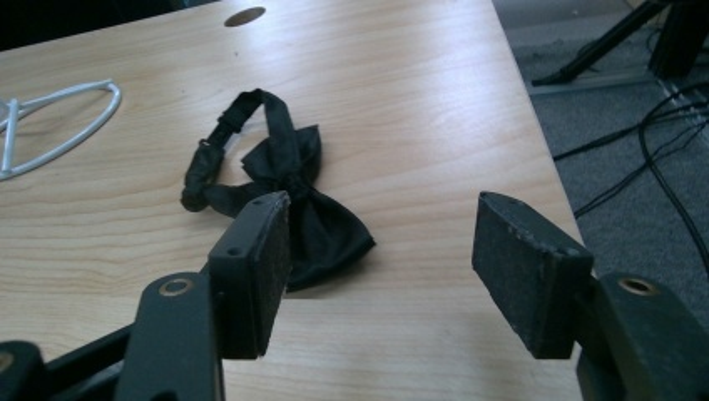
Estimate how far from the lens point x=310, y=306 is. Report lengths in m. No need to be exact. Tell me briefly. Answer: Close to 0.15 m.
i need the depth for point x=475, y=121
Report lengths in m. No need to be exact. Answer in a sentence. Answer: The camera is 0.20 m from point x=475, y=121.
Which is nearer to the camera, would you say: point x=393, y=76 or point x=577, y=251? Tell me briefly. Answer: Point x=577, y=251, I think.
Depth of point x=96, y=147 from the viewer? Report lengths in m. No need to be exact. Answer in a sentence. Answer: It's roughly 0.28 m from the lens.
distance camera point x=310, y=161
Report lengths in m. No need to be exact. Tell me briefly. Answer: Roughly 0.19 m.
